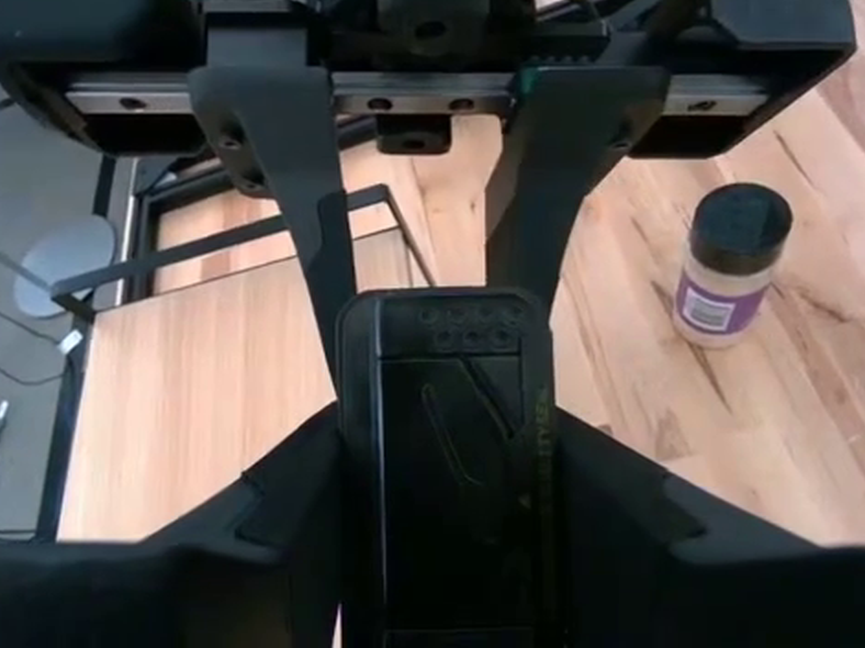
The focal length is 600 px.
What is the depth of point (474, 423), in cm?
8.4
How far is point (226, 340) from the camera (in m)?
0.320
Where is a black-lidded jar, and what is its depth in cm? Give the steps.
Position in the image: (741, 228)
Edges: (688, 249), (770, 280)
Size in pixels = √((770 − 688)² + (280 − 249)²) = 88 px
Real size ≈ 4.5 cm
Distance from the camera = focal length × real size / size in pixels = 600 × 4.5 / 88 = 30.7 cm
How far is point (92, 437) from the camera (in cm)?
31.6
